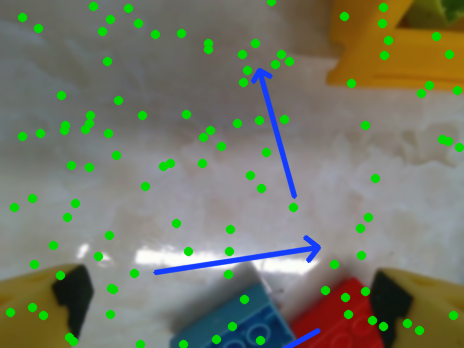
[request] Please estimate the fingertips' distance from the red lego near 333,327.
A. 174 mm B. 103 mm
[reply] B. 103 mm
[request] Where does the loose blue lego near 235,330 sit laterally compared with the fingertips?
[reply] Right by 4 mm
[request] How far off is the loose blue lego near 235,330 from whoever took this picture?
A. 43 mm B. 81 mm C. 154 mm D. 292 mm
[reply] C. 154 mm
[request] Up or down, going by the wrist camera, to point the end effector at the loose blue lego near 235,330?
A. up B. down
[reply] B. down
